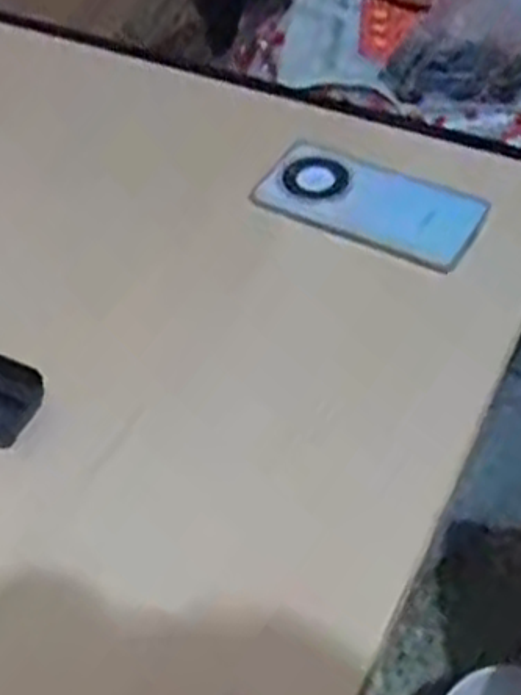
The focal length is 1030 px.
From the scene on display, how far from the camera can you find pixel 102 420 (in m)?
1.047

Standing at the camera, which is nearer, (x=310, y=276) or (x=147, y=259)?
(x=310, y=276)

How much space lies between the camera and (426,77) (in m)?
1.130

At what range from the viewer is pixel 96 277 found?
1.016 metres

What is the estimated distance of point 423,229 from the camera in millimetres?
744

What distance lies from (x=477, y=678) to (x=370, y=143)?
0.582 metres

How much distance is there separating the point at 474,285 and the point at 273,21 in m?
0.592

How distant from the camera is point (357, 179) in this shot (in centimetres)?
77.4

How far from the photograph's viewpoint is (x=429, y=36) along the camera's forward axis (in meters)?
1.104

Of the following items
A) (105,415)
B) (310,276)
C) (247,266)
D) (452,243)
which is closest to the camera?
(452,243)

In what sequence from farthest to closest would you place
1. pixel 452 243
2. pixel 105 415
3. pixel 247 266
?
pixel 105 415
pixel 247 266
pixel 452 243

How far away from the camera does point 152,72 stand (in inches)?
35.58

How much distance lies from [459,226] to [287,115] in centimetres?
19.6

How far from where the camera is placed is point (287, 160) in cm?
79.8

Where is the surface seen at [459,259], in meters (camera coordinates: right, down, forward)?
(0.145, -0.065, 0.742)

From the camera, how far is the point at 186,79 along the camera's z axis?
2.920 feet

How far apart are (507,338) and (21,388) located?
35.6 cm

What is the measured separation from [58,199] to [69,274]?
7.5cm

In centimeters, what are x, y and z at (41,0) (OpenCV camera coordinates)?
(-27.3, -43.4, 130.0)

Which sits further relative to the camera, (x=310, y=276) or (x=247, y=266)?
(x=247, y=266)

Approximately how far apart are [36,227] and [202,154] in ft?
0.665

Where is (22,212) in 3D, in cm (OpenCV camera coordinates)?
(-23.0, -13.2, 101.5)

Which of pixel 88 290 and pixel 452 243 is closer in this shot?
pixel 452 243
